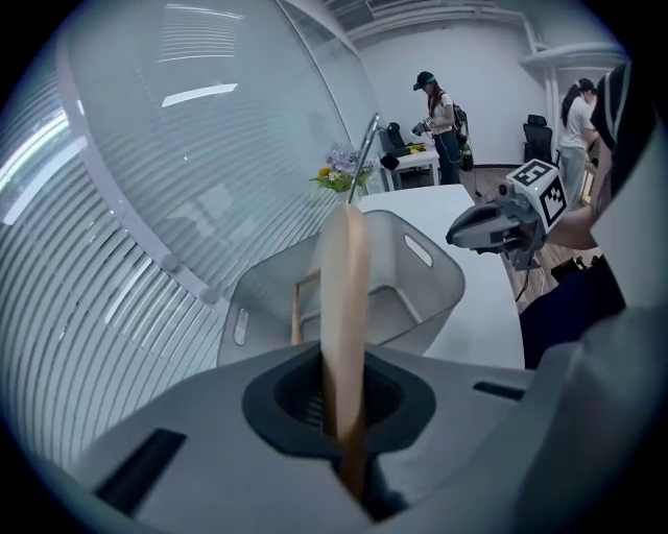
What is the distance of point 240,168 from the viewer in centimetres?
33.0

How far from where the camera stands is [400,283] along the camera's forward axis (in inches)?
15.48

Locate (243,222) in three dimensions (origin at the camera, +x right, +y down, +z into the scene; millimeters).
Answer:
(-219, -103, 352)

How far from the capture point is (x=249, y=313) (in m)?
0.31

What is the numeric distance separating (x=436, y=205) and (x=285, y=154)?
0.66m

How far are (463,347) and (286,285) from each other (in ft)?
1.45

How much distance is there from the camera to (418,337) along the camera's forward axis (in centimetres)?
15.5

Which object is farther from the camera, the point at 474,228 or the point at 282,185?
the point at 282,185

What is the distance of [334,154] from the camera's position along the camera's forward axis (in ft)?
1.25

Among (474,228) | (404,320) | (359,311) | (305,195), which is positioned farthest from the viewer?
(305,195)

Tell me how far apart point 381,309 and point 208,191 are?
50.7 centimetres

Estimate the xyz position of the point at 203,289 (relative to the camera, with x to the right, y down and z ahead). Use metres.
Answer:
(-0.261, 0.051, 0.263)

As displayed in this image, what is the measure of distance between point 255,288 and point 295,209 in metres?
0.30

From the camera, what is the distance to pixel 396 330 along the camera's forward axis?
1.159 ft

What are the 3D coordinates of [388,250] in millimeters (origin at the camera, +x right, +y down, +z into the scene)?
(134, -33, 364)

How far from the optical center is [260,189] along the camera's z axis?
15.22 inches

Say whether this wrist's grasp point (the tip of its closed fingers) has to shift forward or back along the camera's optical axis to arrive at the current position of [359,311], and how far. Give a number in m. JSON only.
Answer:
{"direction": "back", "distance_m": 0.033}

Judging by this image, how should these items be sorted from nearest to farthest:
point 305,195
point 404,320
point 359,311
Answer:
point 359,311 < point 404,320 < point 305,195

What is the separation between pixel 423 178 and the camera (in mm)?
2497

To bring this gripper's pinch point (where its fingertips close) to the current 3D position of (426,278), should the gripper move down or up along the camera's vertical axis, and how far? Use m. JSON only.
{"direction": "up", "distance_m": 0.029}

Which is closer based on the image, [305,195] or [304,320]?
[304,320]

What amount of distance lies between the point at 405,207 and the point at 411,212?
0.213 feet

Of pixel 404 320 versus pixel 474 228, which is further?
pixel 404 320

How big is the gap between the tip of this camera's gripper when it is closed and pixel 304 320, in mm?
363

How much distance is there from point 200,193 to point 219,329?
29.9 cm

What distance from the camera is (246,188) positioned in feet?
1.16

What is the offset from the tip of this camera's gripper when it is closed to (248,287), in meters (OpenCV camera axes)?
(-0.200, -0.001, 0.226)
